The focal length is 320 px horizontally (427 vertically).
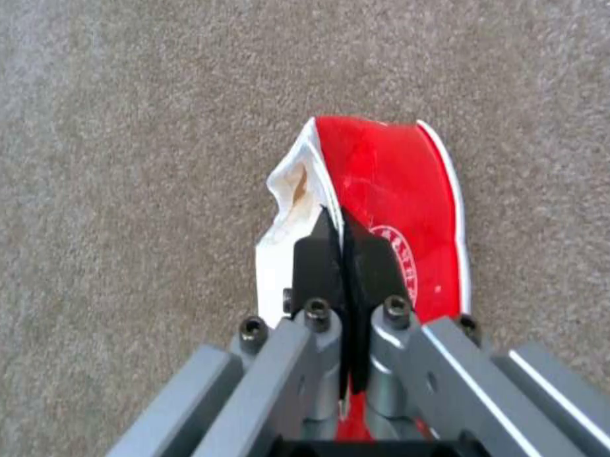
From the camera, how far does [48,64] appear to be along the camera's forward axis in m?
0.324

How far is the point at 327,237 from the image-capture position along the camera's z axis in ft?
0.401

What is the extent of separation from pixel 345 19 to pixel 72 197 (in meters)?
0.261

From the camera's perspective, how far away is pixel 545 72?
0.210 metres

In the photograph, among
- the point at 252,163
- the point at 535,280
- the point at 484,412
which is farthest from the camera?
the point at 252,163

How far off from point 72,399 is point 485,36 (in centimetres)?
36.5

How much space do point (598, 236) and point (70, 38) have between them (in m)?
0.454

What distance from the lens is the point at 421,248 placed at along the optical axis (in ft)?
0.515

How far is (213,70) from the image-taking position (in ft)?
0.901

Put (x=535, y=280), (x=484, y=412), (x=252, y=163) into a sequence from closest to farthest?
(x=484, y=412)
(x=535, y=280)
(x=252, y=163)

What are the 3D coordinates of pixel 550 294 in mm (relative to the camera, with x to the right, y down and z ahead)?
(142, 29, 183)

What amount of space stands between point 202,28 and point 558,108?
0.278 m

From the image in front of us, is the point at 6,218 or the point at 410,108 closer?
the point at 410,108

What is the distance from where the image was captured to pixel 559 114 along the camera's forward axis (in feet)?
0.664

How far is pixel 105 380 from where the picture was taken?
24.1cm

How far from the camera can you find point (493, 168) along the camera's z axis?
20.5cm

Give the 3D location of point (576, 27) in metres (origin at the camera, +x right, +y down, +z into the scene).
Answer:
(0.179, -0.100, 0.211)

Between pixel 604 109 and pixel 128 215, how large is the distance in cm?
34.2

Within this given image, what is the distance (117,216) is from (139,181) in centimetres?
2.9

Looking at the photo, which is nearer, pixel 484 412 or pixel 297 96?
pixel 484 412

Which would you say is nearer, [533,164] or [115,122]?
[533,164]

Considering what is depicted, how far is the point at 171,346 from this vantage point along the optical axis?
0.767 feet

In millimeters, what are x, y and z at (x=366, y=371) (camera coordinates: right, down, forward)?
(19, 34, 100)
